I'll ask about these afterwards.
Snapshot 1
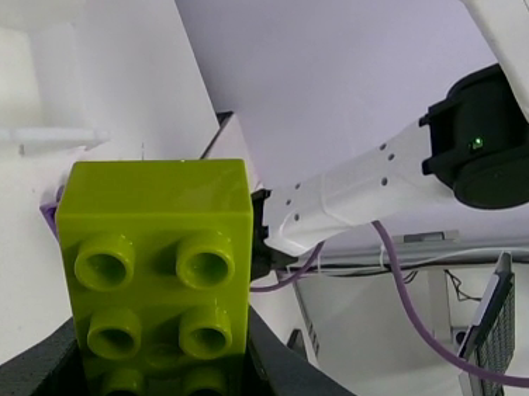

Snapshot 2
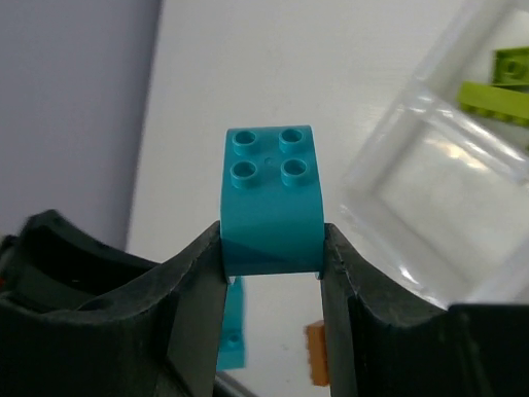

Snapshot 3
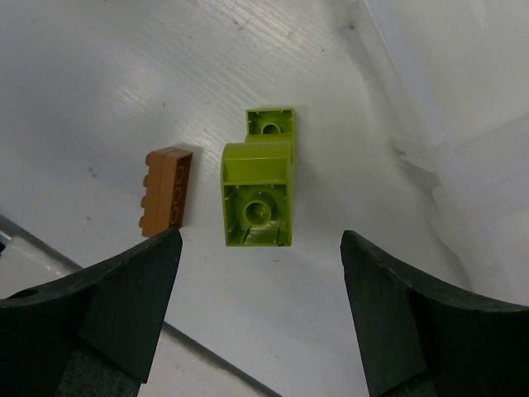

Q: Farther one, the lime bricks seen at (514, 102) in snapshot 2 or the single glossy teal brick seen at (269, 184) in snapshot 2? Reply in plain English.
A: Of the two, the lime bricks seen at (514, 102) in snapshot 2 and the single glossy teal brick seen at (269, 184) in snapshot 2, the farther is the lime bricks.
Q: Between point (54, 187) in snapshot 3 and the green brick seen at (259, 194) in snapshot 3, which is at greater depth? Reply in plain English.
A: Of point (54, 187) in snapshot 3 and the green brick seen at (259, 194) in snapshot 3, the more remote from the camera is point (54, 187) in snapshot 3.
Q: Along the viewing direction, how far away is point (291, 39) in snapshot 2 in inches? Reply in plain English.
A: The estimated depth of point (291, 39) in snapshot 2 from the camera is 19.9in.
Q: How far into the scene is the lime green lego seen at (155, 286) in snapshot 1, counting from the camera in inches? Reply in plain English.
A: The picture puts the lime green lego seen at (155, 286) in snapshot 1 at a depth of 3.7in.
